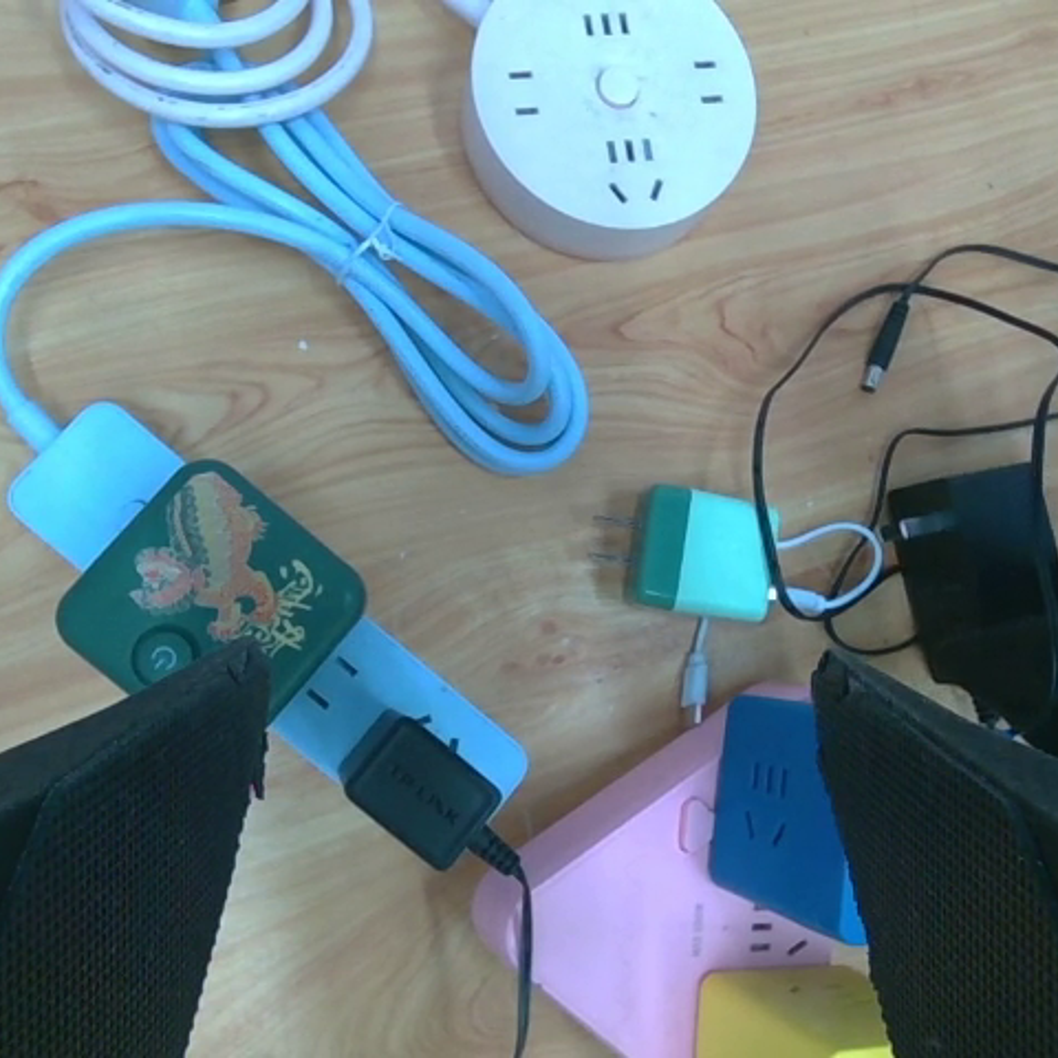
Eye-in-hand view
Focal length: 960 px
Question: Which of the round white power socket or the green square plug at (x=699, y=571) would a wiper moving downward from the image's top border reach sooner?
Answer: the round white power socket

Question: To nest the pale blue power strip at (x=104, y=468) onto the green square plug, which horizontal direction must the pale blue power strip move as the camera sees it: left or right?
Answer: right

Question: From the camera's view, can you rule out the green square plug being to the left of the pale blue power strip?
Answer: yes

